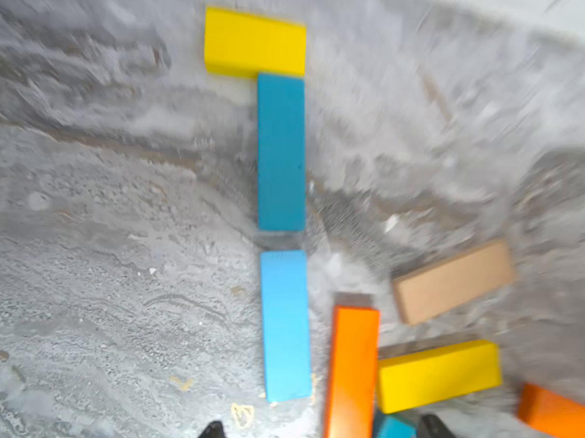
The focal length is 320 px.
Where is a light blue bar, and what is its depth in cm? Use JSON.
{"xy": [286, 323], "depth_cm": 19.7}
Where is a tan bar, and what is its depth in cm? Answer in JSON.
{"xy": [451, 281], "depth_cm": 22.2}
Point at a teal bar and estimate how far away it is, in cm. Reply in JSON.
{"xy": [281, 152], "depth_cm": 19.4}
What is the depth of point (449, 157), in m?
0.236
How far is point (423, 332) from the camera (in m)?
0.234
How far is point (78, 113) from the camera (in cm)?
18.4
